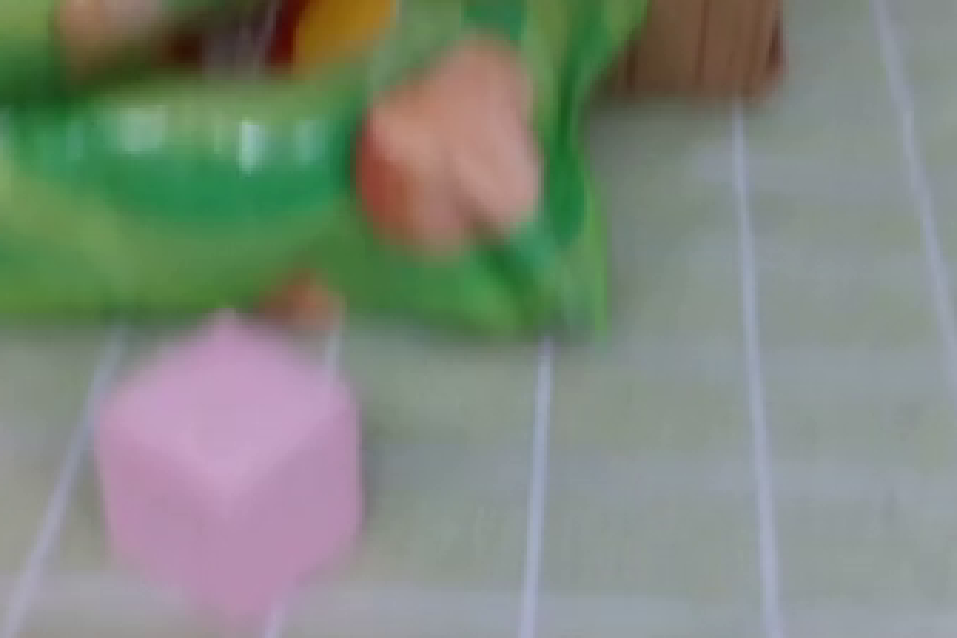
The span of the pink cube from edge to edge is 56 mm.
